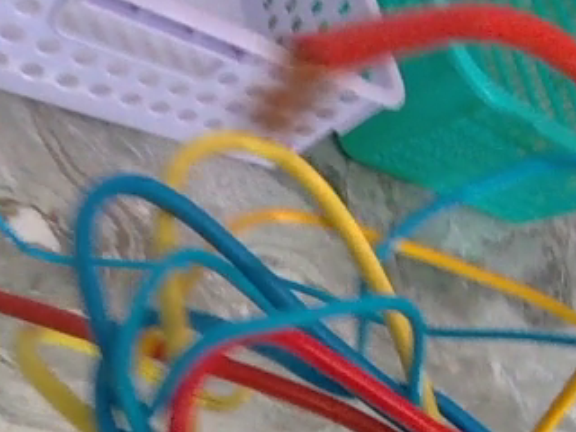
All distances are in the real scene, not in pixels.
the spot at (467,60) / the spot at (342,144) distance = 10.7 centimetres.
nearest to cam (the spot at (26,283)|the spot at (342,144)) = The spot at (26,283).
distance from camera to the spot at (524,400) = 44.7 centimetres.
